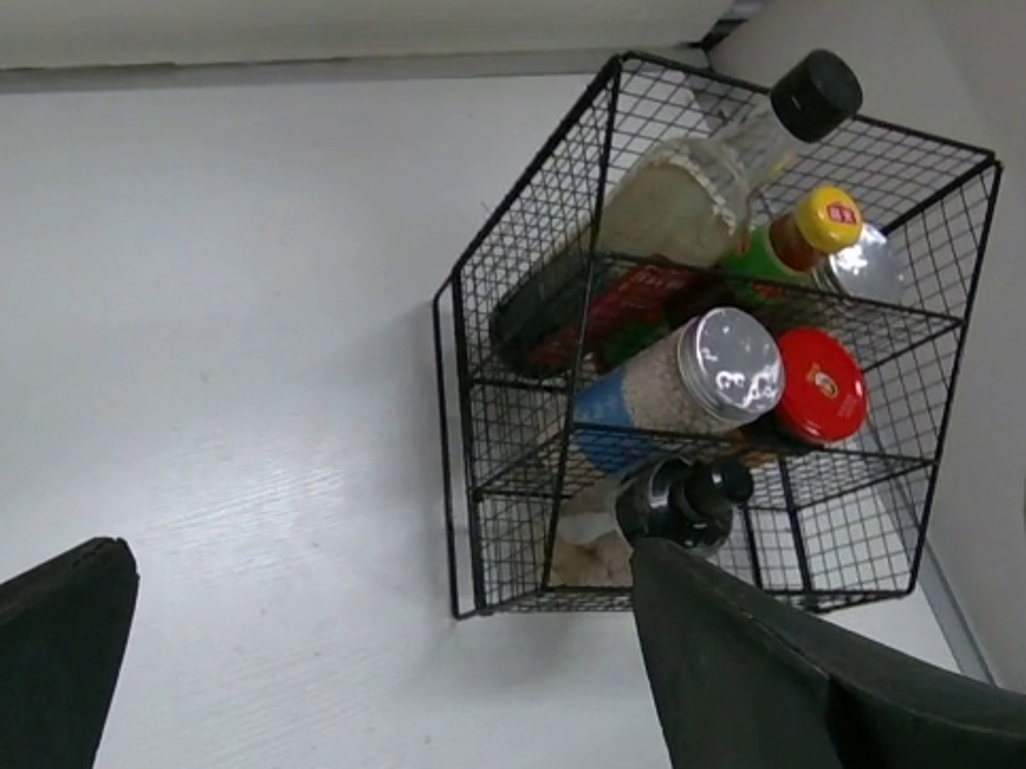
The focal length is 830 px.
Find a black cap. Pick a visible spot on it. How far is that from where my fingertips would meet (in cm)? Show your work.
Where the fingertips would meet: at (381, 555), depth ≈ 14.9 cm
Black cap: at (816, 96), depth ≈ 33.1 cm
Forward = object depth − fingertip depth = 33.1 − 14.9 = 18.2 cm
Right of the fingertips ≈ 16.8 cm
Down from the fingertips ≈ -16.4 cm
Total distance = √(forward² + right² + down²) = √(18.2² + 16.8² + (-16.4)²) = 29.7 cm
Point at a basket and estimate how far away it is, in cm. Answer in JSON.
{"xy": [829, 532], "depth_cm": 64.7}
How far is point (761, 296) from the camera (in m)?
0.439
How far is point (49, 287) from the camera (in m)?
0.489
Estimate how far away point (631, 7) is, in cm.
69.8
